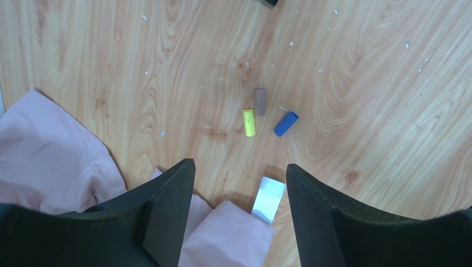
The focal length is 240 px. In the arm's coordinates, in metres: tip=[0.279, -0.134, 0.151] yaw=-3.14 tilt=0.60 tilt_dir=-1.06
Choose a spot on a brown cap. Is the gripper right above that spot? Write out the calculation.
Brown cap: at (261, 91)
Where the gripper would land: (280, 112)
Gap right in the image: about -0.020 m
Gap up in the image: about 0.024 m
Image right, in the arm's axes = (cos(yaw), sin(yaw)) = (cos(-3.14), sin(-3.14)) = (-1.000, -0.002)
Image up, in the arm's axes = (-sin(yaw), cos(yaw)) = (0.002, -1.000)
Move = gap right * image right + gap up * image up = -0.020 * (-1.000, -0.002) + 0.024 * (0.002, -1.000) = (0.020, -0.024) m
Target = tip + move = (0.279, -0.134) + (0.020, -0.024) = (0.299, -0.158) m
Distance to move = sqrt(0.020^2 + (-0.024)^2) = 0.031 m
Lined up (within 0.02 m)? 0.031 >= 0.02, so no
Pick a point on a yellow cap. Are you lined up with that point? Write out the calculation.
Yellow cap: at (248, 112)
Where the gripper would land: (280, 112)
Gap right in the image: about -0.034 m
Gap up in the image: about -0.001 m
Image right, in the arm's axes = (cos(yaw), sin(yaw)) = (cos(-3.14), sin(-3.14)) = (-1.000, -0.002)
Image up, in the arm's axes = (-sin(yaw), cos(yaw)) = (0.002, -1.000)
Move = gap right * image right + gap up * image up = -0.034 * (-1.000, -0.002) + (-0.001) * (0.002, -1.000) = (0.034, 0.001) m
Target = tip + move = (0.279, -0.134) + (0.034, 0.001) = (0.313, -0.133) m
Distance to move = sqrt(0.034^2 + 0.001^2) = 0.034 m
Lined up (within 0.02 m)? 0.034 >= 0.02, so no
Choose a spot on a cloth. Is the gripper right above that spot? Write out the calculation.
Cloth: at (61, 176)
Where the gripper would land: (280, 112)
Gap right in the image: about -0.360 m
Gap up in the image: about -0.143 m
Image right, in the arm's axes = (cos(yaw), sin(yaw)) = (cos(-3.14), sin(-3.14)) = (-1.000, -0.002)
Image up, in the arm's axes = (-sin(yaw), cos(yaw)) = (0.002, -1.000)
Move = gap right * image right + gap up * image up = -0.360 * (-1.000, -0.002) + (-0.143) * (0.002, -1.000) = (0.360, 0.144) m
Target = tip + move = (0.279, -0.134) + (0.360, 0.144) = (0.639, 0.010) m
Distance to move = sqrt(0.360^2 + 0.144^2) = 0.388 m
Lined up (within 0.02 m)? 0.388 >= 0.02, so no
